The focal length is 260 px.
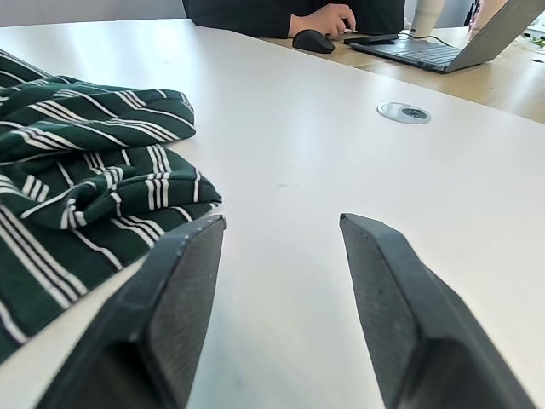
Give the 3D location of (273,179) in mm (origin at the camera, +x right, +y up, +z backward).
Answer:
(-1, 28, -198)

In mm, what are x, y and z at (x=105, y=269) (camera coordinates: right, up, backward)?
(-85, -27, -129)

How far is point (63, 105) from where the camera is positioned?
22.1 centimetres

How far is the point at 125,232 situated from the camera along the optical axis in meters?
0.142

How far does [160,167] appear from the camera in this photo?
0.187 meters

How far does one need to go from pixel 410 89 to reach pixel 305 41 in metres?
0.307

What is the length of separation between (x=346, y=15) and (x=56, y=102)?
684 mm

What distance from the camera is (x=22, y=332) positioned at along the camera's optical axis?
10.7cm

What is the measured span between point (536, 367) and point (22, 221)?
0.251m

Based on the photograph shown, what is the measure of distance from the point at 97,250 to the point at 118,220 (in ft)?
0.066

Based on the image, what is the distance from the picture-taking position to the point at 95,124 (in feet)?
0.640

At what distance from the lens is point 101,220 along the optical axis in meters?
0.144

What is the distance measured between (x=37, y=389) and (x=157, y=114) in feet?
0.710

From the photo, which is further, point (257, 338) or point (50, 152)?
point (50, 152)

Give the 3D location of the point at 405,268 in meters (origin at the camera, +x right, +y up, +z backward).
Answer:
(0.032, -0.013, -0.063)

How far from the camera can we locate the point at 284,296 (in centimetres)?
12.3

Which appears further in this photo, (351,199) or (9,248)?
(351,199)

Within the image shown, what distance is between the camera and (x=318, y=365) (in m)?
0.103

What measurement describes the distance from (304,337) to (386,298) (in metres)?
0.058

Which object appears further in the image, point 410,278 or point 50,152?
point 50,152

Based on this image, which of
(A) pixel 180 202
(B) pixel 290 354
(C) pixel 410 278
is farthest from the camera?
(A) pixel 180 202

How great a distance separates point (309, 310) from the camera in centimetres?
11.8

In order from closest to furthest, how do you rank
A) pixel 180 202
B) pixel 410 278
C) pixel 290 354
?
1. pixel 410 278
2. pixel 290 354
3. pixel 180 202
